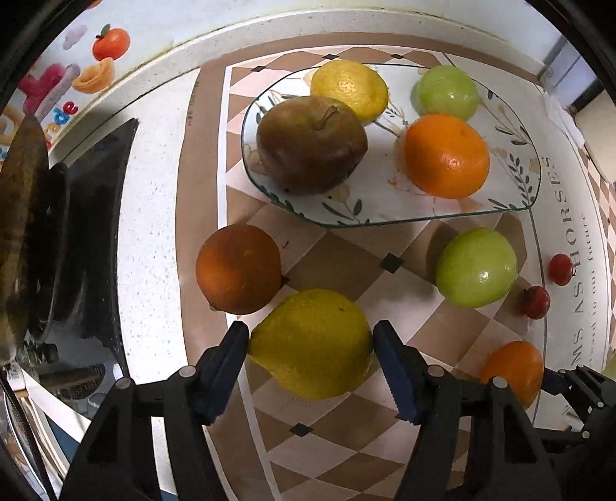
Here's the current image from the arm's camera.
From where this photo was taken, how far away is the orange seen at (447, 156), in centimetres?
11.3 centimetres from the camera.
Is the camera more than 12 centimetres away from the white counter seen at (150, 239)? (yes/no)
Yes.
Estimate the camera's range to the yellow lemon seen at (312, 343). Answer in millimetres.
The yellow lemon seen at (312, 343) sits about 101 millimetres away.
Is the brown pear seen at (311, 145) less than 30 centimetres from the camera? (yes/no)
Yes.
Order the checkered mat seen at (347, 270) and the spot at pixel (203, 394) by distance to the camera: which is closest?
The spot at pixel (203, 394) is the nearer one.
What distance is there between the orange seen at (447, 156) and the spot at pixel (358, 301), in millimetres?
Close to 112 millimetres.
